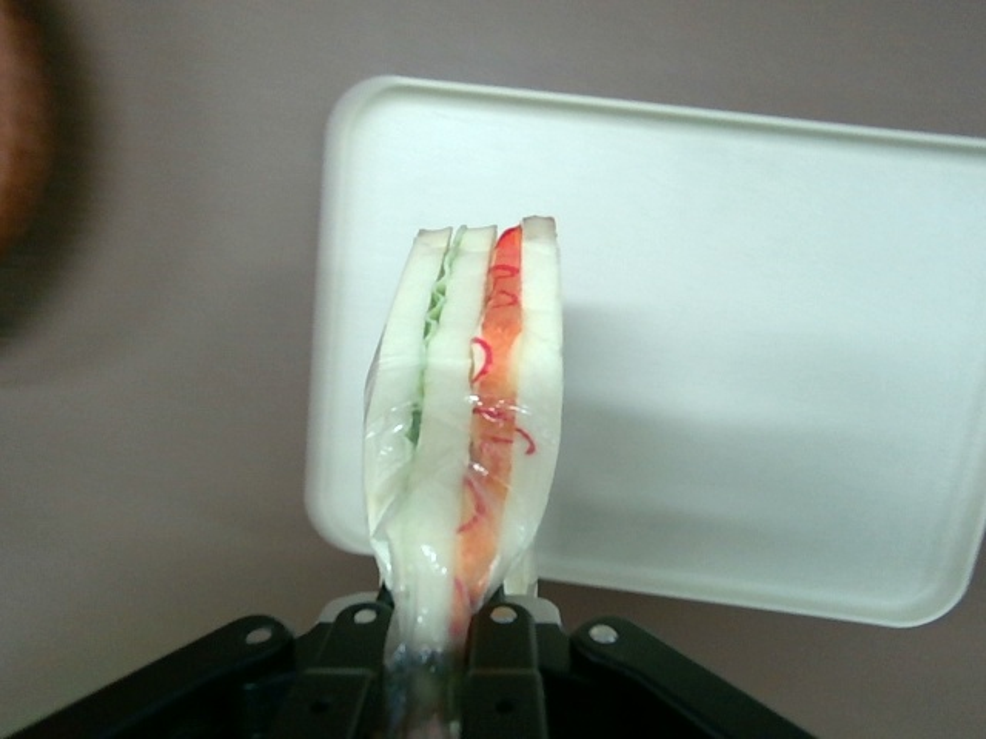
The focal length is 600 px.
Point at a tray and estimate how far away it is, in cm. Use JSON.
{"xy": [741, 337], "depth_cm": 32.6}
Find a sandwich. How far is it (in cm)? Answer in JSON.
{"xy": [462, 447], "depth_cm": 13.8}
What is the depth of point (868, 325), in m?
0.320
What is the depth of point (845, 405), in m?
0.329
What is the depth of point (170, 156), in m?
0.328
